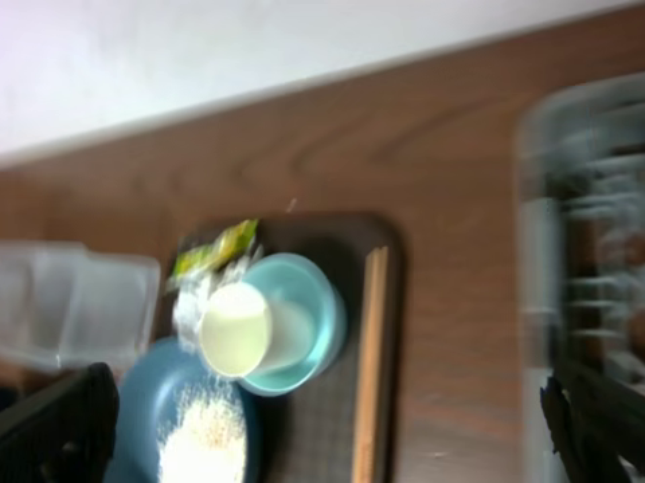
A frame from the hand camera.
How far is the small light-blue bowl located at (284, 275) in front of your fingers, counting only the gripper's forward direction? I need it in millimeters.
278 mm

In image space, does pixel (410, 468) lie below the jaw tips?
Yep

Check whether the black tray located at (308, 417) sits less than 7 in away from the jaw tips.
Nope

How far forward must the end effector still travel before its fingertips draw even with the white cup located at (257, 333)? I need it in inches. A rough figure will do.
8 in

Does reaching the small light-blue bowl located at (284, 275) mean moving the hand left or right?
Left

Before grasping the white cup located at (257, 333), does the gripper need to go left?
Yep

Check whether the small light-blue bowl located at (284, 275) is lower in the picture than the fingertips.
Nope

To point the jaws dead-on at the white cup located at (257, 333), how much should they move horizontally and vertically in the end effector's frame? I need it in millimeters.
Left by 55 mm; down by 141 mm

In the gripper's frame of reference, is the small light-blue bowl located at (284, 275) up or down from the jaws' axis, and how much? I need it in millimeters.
Down by 125 mm

